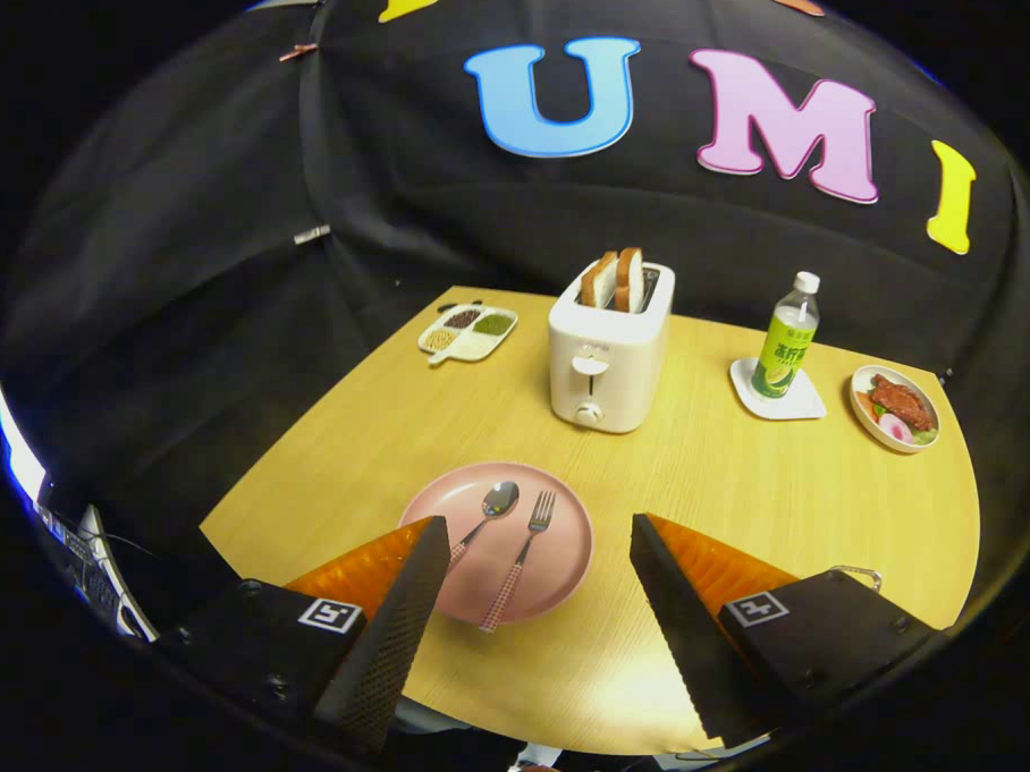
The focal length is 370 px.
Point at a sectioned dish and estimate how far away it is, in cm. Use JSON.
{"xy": [467, 332], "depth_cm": 68.0}
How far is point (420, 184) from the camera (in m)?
0.715
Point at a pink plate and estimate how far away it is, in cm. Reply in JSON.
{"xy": [565, 545], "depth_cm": 33.5}
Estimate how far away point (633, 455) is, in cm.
43.7
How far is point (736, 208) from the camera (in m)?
0.540
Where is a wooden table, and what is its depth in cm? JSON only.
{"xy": [771, 500], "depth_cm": 35.1}
